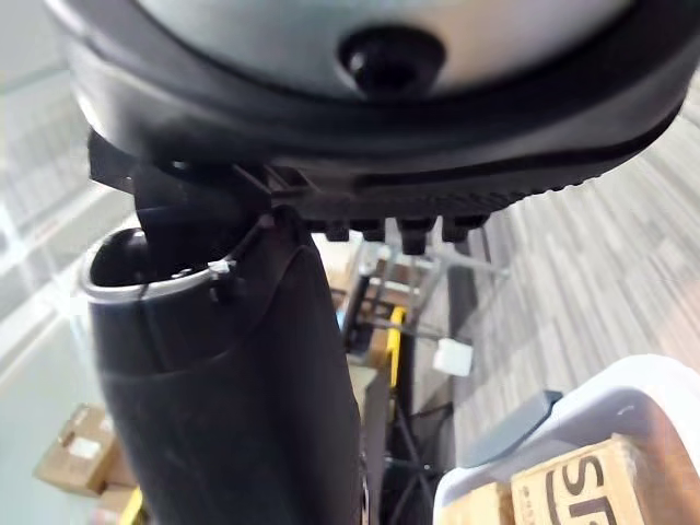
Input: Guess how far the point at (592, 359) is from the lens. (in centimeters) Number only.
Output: 88.5
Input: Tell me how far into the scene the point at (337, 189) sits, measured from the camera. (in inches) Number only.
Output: 2.7
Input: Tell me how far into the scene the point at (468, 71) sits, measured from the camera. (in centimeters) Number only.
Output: 4.7
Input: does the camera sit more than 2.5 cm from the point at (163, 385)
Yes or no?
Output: Yes
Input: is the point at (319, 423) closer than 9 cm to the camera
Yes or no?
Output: Yes
